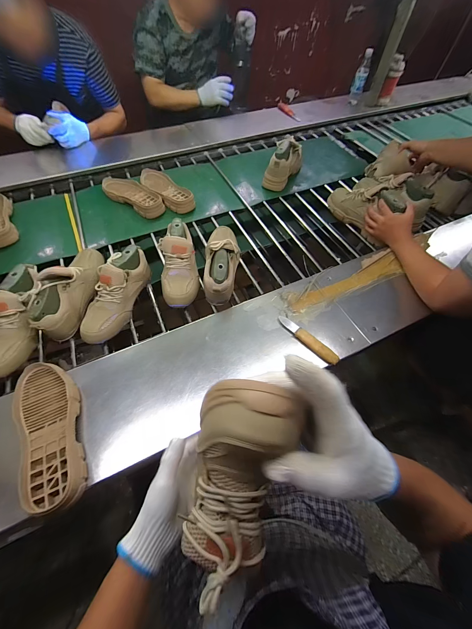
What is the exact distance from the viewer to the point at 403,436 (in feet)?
3.89

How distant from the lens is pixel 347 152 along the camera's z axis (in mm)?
1190

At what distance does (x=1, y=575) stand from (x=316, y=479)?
120.2 cm

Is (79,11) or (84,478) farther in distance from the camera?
(79,11)

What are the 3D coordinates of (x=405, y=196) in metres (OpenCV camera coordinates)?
(0.540, -0.377, 0.818)

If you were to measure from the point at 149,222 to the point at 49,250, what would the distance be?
329 millimetres

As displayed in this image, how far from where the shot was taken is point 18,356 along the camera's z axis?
22.25 inches

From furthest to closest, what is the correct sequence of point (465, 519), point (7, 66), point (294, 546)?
point (7, 66) → point (294, 546) → point (465, 519)

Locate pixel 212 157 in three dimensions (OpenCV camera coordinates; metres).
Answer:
(-0.103, -0.687, 1.123)

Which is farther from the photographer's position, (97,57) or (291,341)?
(97,57)

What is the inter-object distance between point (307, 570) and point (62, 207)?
118.0 cm

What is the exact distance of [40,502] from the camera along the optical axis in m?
0.41

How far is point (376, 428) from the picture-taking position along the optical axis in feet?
4.20

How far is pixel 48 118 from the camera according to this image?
39.71 inches

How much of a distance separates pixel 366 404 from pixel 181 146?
4.931 feet

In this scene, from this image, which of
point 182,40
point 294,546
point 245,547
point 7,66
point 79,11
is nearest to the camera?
point 245,547

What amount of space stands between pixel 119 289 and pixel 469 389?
90.1 cm

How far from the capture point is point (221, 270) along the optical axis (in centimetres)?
63.0

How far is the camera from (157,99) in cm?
121.6

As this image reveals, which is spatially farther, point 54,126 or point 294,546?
point 54,126

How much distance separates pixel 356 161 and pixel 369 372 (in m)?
0.97

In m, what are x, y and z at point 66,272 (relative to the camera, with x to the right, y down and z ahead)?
(-0.399, -0.099, 0.601)

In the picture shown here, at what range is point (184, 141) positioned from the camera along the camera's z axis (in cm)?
115.6
